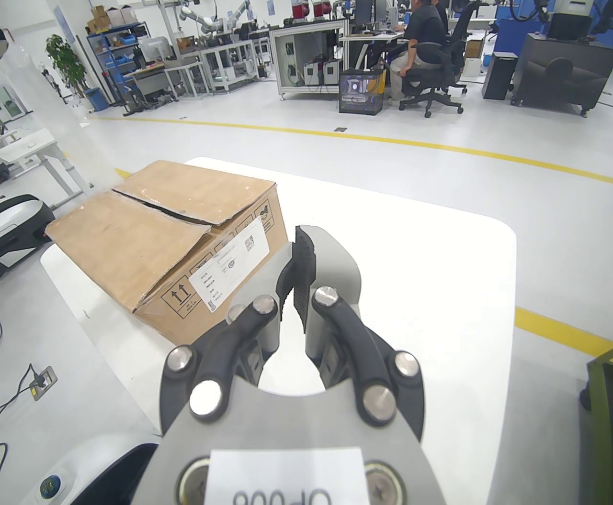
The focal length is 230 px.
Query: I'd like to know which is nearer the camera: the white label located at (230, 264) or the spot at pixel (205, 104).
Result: the white label located at (230, 264)
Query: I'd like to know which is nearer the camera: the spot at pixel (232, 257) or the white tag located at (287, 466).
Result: the white tag located at (287, 466)
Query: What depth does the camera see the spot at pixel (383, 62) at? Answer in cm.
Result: 257.2 cm
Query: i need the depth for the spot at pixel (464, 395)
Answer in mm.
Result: 261 mm
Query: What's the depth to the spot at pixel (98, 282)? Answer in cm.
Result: 24.8 cm
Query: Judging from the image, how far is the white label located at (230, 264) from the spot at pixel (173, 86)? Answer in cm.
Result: 598.0 cm
